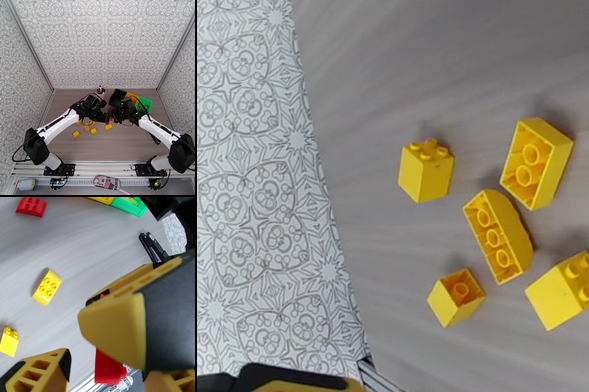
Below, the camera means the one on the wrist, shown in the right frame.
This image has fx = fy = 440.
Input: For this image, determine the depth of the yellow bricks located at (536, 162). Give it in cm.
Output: 25.1 centimeters
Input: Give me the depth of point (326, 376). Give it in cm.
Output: 13.6 centimeters
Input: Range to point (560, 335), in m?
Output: 0.289 meters
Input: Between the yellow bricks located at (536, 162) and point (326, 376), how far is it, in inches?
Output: 7.0 inches
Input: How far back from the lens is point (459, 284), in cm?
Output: 36.4 centimeters
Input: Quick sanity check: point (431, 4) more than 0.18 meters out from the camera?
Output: Yes
